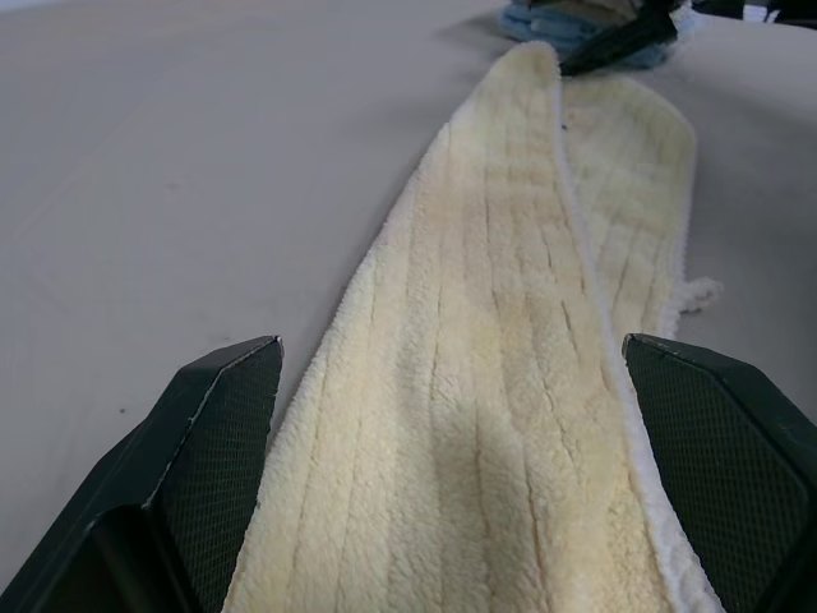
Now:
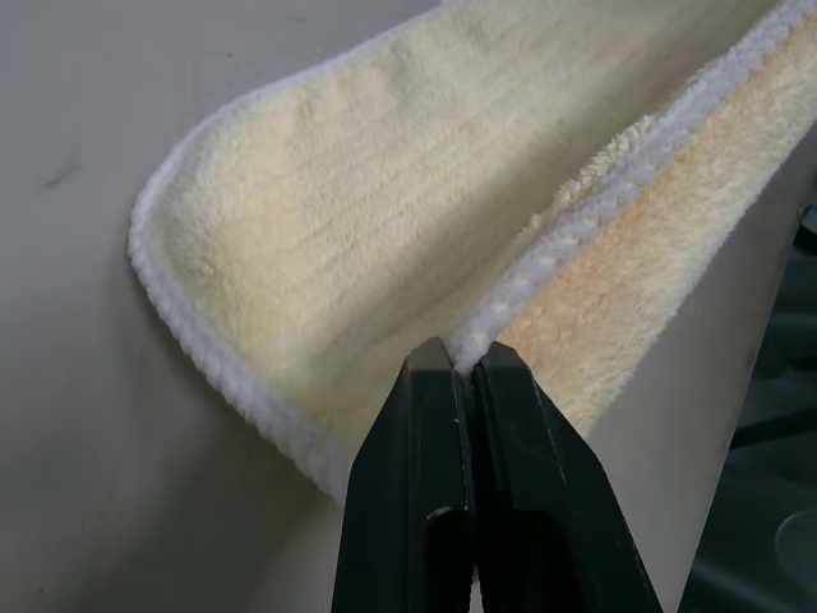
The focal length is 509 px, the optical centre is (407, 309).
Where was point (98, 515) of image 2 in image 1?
out of view
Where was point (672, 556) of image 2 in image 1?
out of view
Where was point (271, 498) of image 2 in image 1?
out of view
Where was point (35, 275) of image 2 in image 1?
out of view
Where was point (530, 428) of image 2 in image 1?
on the gripper
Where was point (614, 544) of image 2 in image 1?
on the gripper
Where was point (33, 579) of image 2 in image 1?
out of view
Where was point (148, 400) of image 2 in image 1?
out of view
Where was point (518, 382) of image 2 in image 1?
on the gripper
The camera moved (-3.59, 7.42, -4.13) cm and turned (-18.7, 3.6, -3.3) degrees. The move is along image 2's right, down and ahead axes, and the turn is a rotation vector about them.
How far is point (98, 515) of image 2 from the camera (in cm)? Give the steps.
Match in image 1: out of view, so can't triangulate
Depth by eye ≈ 12.7 cm
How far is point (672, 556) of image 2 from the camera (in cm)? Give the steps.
Match in image 1: out of view, so can't triangulate
Depth by eye ≈ 13.9 cm
